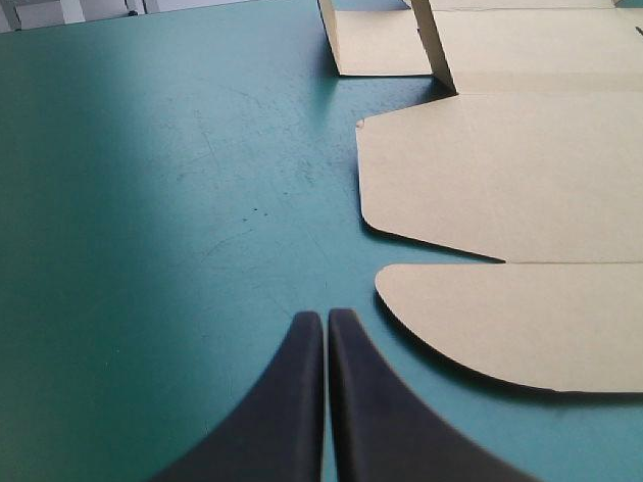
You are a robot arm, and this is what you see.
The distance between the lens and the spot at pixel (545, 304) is 33.8 centimeters.
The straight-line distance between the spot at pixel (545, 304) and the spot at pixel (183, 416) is 23.6 centimeters.
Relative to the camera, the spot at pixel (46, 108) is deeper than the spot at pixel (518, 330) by 18.6 centimeters.
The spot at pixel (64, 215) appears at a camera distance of 40.0 centimeters.
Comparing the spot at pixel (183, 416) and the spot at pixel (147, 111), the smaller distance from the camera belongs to the spot at pixel (183, 416).
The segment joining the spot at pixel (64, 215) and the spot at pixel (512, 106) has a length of 42.8 centimeters.
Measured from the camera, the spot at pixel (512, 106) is 51.0 centimeters away.
